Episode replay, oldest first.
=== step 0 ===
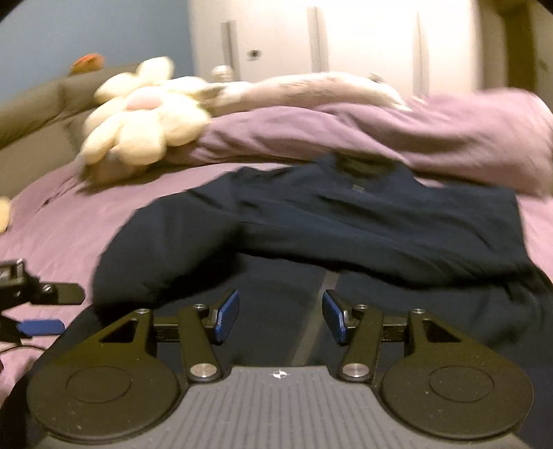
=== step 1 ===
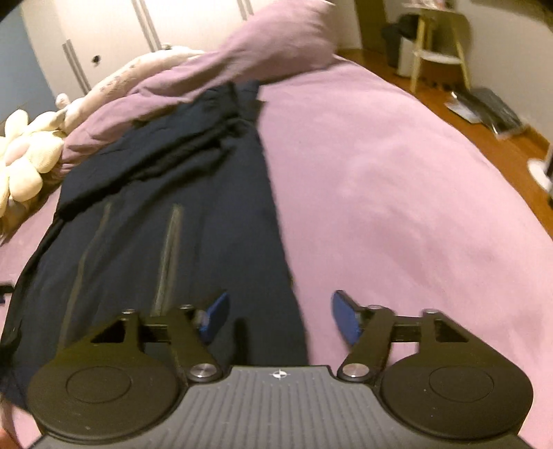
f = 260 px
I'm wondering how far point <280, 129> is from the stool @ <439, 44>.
2154 mm

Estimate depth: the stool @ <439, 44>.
1379 mm

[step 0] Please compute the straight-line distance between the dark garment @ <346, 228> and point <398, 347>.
170 mm

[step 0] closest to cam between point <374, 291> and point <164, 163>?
Point <374, 291>

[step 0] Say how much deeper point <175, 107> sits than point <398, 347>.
520 mm

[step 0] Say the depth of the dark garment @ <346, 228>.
308 mm

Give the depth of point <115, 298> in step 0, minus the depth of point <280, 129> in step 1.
-175 mm

